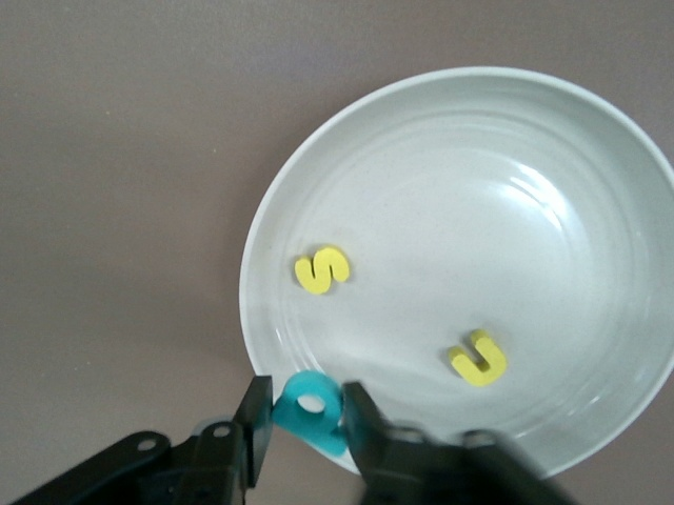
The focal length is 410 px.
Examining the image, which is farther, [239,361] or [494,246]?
[239,361]

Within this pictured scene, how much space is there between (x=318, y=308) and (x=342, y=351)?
2.7cm

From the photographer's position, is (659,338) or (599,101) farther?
(659,338)

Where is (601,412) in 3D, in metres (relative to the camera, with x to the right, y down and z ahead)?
(0.126, 0.077, 0.194)

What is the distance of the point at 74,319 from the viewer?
0.712 feet

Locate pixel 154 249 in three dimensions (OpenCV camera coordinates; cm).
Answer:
(-9.4, -0.2, 20.6)

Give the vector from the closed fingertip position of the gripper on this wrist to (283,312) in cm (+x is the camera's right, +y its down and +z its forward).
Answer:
(-1.6, -3.1, 3.6)

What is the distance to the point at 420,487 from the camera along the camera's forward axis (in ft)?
0.346

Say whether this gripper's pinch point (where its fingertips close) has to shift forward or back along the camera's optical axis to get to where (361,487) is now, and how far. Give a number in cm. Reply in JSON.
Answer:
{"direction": "back", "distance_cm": 7.7}

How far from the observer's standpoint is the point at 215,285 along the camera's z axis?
209 mm

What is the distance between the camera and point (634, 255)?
182mm

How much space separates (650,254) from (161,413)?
10.21 inches

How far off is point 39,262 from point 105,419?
0.095 metres

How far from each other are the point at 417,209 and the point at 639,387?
13.2 centimetres

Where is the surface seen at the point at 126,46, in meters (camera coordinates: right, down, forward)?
(-0.097, -0.094, 0.184)

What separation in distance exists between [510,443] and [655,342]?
0.083m

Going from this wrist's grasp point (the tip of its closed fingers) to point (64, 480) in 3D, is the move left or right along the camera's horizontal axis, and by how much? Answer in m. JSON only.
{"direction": "left", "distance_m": 0.053}

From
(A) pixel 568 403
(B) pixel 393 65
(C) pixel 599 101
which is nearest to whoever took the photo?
(C) pixel 599 101

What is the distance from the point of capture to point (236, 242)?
203 millimetres

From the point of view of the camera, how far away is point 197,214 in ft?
0.657

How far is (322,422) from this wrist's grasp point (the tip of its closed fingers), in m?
0.020

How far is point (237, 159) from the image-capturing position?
0.634ft

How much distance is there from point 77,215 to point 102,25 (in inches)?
3.54

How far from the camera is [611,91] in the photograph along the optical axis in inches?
7.03

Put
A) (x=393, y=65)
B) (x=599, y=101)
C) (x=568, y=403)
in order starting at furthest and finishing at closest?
(x=568, y=403)
(x=393, y=65)
(x=599, y=101)

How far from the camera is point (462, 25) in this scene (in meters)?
0.175

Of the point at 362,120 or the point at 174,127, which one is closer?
the point at 362,120
